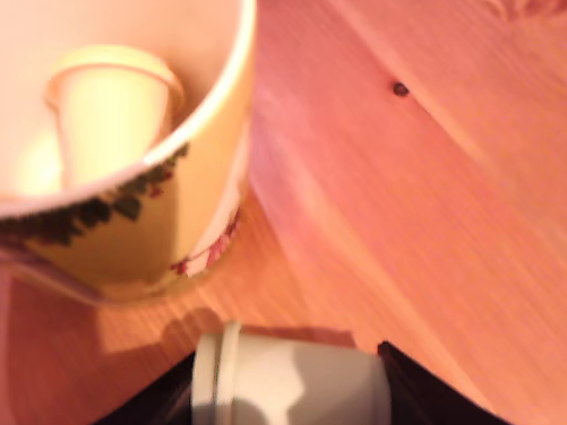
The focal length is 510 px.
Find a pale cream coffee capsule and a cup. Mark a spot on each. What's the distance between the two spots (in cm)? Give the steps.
Pale cream coffee capsule: pixel (116, 96), depth ≈ 13.2 cm
Cup: pixel (276, 401), depth ≈ 11.2 cm
Gap across the image ≈ 8.3 cm
Depth gap = 13.2 - 11.2 = 2.0 cm
Total distance = √(gap across the image² + depth gap²) = √(8.3² + 2.0²) = 8.5 cm
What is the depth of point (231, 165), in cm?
10.4
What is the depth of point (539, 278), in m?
0.151
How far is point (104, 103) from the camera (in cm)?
13.1
